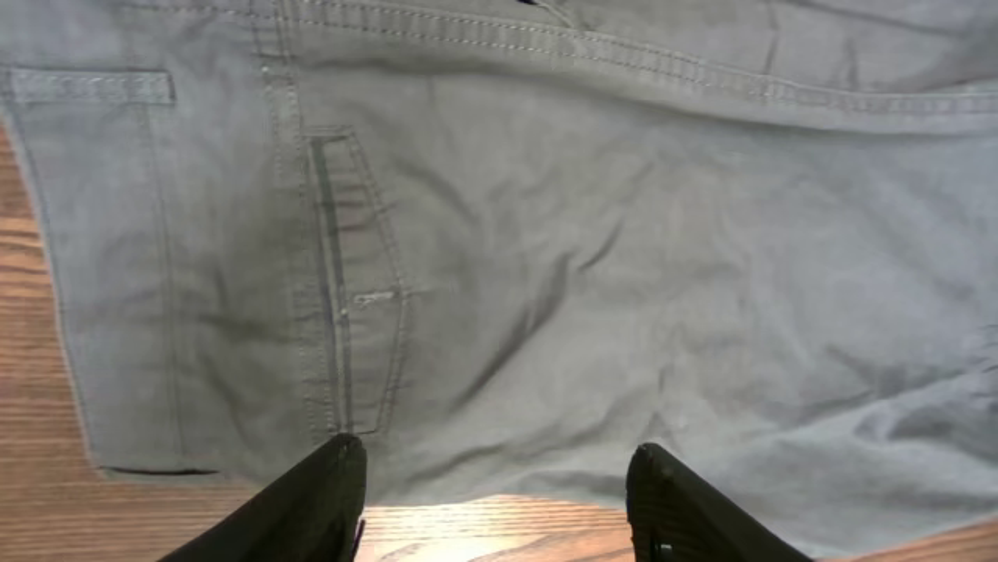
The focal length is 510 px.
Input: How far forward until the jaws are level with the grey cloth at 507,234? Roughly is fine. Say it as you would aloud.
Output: one hundred sixty-two millimetres
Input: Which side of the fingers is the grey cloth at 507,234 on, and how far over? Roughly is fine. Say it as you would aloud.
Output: right: three millimetres
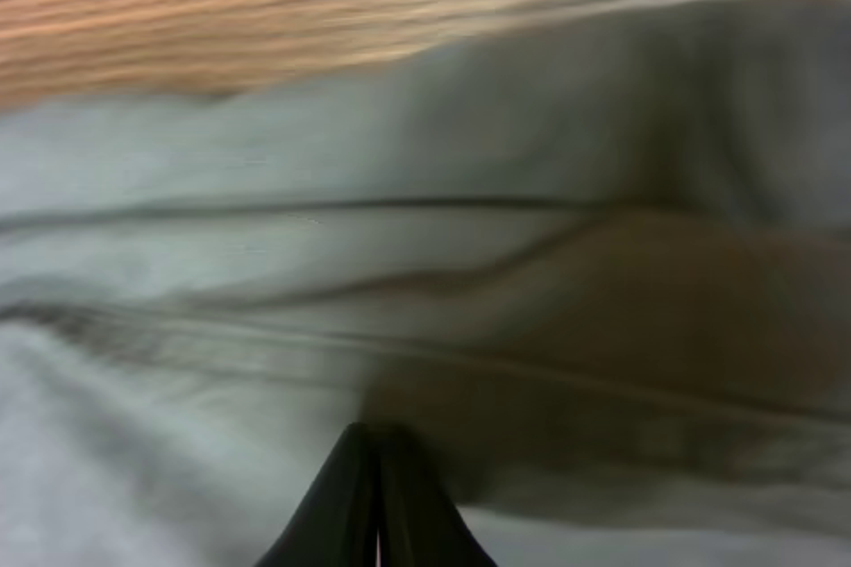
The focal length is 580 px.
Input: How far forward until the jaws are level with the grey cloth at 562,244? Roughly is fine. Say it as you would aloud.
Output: twenty-one millimetres
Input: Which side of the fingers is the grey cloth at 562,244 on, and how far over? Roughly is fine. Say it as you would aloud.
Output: right: thirty-three millimetres
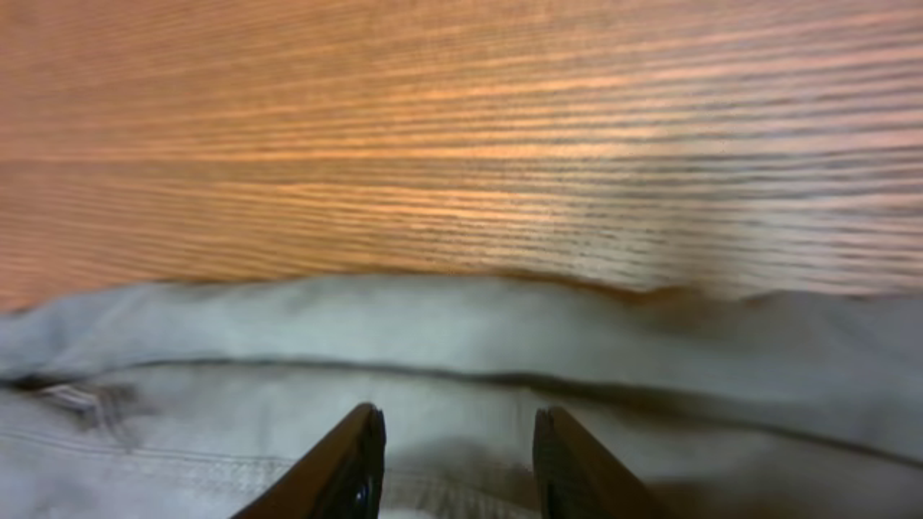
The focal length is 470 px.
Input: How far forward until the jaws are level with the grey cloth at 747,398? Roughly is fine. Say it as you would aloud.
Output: twenty-six millimetres
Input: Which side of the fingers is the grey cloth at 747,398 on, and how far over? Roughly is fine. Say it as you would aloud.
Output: right: seventy-eight millimetres
